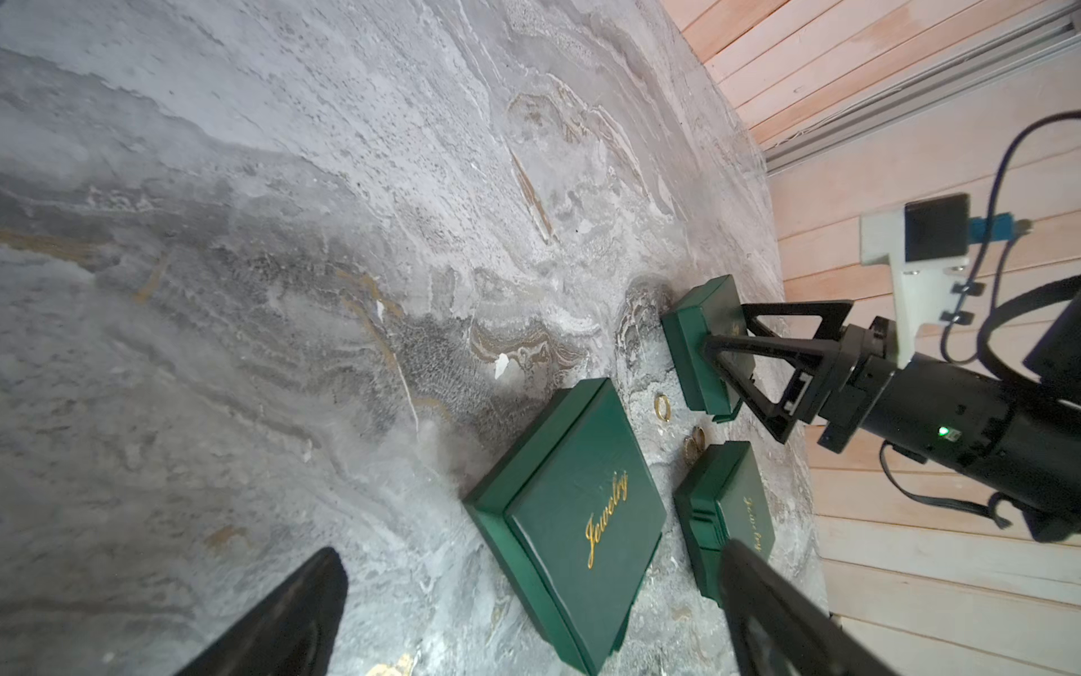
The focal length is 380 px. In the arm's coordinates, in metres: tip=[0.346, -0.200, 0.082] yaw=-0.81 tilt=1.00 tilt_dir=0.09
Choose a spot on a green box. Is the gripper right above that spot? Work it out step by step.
Green box: at (564, 508)
Going straight down, the gripper lands at: (408, 524)
Gap right in the image ≈ 0.048 m
Gap up in the image ≈ 0.004 m
Image right, in the arm's axes = (cos(yaw), sin(yaw)) = (cos(-0.81), sin(-0.81)) = (0.689, -0.724)
Image up, in the arm's axes = (-sin(yaw), cos(yaw)) = (0.724, 0.689)
Move = gap right · image right + gap up · image up = 0.048 · (0.689, -0.724) + 0.004 · (0.724, 0.689) = (0.036, -0.032) m
Goal = tip + move = (0.346, -0.200) + (0.036, -0.032) = (0.382, -0.232) m
Distance to move = √(0.036² + (-0.032)²) = 0.048 m
Lined up (within 0.02 m)? 0.048 ≥ 0.02, so no
